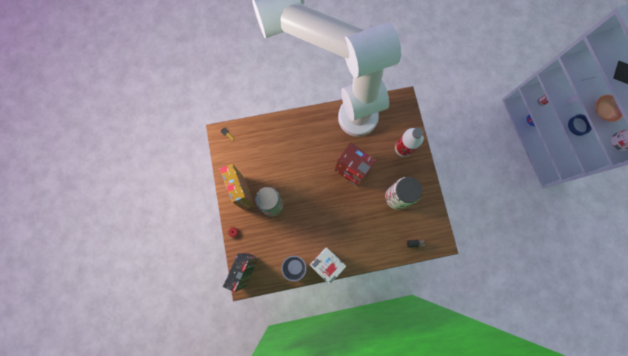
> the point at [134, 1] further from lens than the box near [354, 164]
yes
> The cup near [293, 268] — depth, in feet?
3.9ft
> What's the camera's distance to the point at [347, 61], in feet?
3.1ft
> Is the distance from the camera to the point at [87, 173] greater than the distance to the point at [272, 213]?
yes
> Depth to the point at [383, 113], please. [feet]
4.2ft
